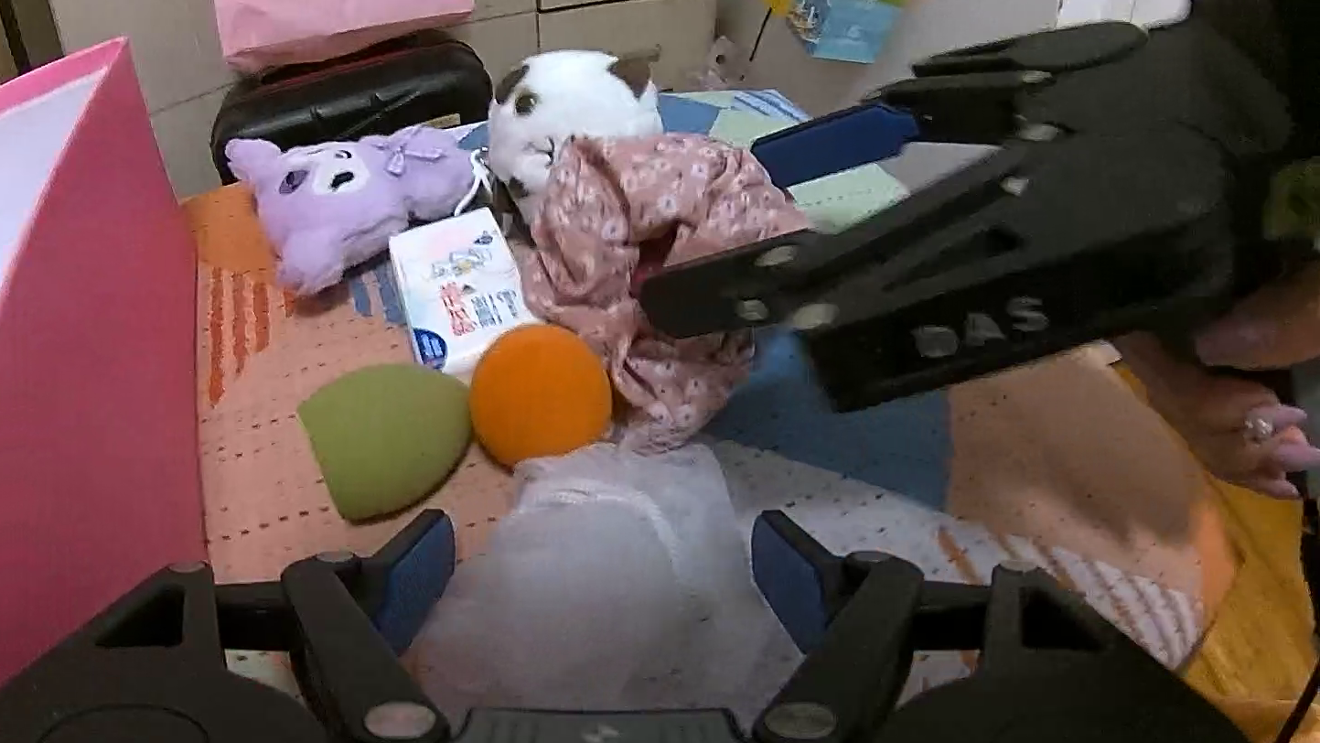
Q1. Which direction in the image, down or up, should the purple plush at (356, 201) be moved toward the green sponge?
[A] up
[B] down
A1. [B] down

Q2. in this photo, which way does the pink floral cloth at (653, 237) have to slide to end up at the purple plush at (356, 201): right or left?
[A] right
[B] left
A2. [B] left

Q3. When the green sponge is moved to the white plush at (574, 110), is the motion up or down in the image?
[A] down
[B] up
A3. [B] up

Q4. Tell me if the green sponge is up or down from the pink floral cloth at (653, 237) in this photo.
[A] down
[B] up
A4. [A] down

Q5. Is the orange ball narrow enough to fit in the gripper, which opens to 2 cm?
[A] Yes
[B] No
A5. [B] No

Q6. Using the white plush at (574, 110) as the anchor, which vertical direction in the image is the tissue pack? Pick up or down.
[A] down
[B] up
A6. [A] down

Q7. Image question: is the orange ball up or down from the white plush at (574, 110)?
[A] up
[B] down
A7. [B] down

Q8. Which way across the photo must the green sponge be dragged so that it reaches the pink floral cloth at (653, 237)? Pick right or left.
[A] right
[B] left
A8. [A] right

